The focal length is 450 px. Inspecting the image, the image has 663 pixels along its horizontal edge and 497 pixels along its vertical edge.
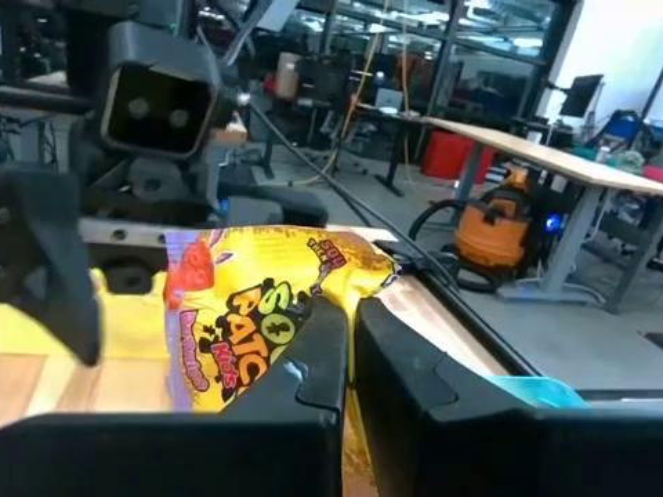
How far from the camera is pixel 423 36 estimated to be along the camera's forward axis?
15.010 feet

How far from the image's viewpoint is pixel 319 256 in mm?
112

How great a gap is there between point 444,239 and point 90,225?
3.44 m

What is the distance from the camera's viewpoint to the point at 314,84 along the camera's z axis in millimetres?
4071

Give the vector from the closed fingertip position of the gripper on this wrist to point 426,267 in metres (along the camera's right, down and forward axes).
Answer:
(0.133, 0.009, 0.562)

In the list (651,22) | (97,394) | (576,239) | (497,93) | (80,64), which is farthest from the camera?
(497,93)

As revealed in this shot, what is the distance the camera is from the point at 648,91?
382.3 cm

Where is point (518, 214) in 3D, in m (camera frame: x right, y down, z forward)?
(1.261, -0.229, 3.083)

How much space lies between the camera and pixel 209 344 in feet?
0.37

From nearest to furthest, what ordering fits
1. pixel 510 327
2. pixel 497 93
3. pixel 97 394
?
1. pixel 97 394
2. pixel 510 327
3. pixel 497 93

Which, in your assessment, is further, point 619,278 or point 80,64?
point 619,278

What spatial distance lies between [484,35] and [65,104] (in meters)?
5.27

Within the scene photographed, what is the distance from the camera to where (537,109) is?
4926mm

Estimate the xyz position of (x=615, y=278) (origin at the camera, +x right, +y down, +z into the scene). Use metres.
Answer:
(2.061, 0.216, 3.332)

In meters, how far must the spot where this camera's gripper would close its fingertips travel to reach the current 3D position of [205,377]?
0.04

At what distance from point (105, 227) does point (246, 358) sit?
0.12m

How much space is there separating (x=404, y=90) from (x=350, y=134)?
2.270 feet

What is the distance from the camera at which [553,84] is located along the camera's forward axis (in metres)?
4.66

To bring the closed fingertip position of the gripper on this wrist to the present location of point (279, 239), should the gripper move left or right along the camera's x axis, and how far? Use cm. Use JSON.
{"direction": "left", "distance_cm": 2.0}

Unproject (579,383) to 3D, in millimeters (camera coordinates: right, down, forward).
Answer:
(1151, 626, 2128)

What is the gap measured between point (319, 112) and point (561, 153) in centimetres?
212.6

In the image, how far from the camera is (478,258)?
3.16 metres

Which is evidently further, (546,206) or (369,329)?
(546,206)

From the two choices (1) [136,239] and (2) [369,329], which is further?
(1) [136,239]

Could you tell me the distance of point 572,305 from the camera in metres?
2.99

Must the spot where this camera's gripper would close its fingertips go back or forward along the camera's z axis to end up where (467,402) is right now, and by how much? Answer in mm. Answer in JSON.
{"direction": "back", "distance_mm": 48}

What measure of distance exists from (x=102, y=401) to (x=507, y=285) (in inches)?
117.62
